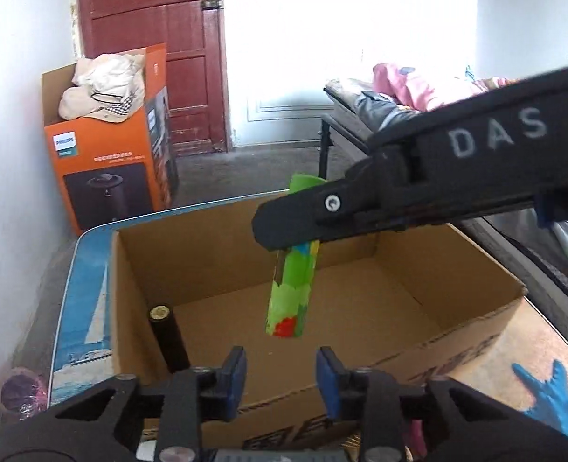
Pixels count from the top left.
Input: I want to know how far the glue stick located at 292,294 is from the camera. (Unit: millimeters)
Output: It's roughly 137mm from the lens.
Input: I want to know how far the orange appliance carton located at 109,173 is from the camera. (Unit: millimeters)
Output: It's roughly 1243mm from the lens.
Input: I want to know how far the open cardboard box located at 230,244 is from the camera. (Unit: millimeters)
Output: It's roughly 373mm from the lens.
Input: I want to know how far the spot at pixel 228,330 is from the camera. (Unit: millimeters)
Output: It's roughly 352mm from the lens.
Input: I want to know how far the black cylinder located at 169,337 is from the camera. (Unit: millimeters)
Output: It's roughly 272mm from the lens.
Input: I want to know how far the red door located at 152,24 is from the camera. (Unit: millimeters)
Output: It's roughly 1627mm from the lens.
